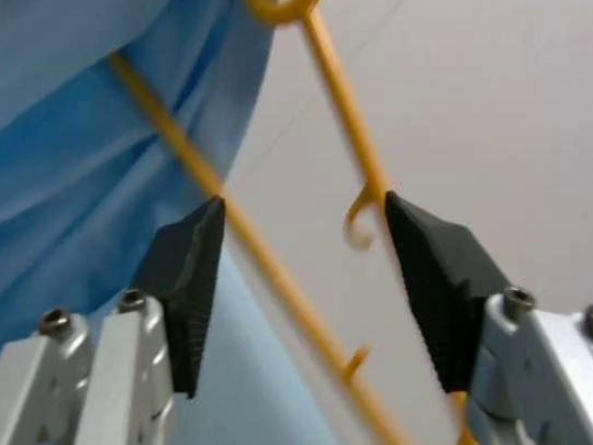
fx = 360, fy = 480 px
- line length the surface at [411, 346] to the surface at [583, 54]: 46.7 cm.
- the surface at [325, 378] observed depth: 64.8 cm.
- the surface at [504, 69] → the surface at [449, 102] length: 10.1 cm.
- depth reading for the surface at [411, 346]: 64.0 cm.
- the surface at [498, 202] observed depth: 63.2 cm.
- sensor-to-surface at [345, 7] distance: 68.6 cm.
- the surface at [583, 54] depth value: 62.9 cm.
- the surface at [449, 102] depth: 65.2 cm.
